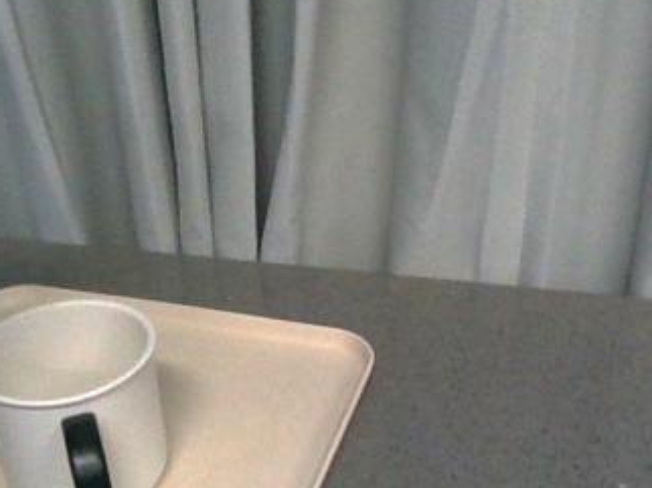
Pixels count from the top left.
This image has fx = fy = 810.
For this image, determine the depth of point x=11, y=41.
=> 64.3 centimetres
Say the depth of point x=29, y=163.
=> 70.5 centimetres
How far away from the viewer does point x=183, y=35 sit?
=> 61.0 centimetres
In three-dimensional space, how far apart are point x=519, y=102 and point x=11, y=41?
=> 38.7 centimetres
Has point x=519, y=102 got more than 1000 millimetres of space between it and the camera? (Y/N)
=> N
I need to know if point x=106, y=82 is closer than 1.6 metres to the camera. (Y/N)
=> Y
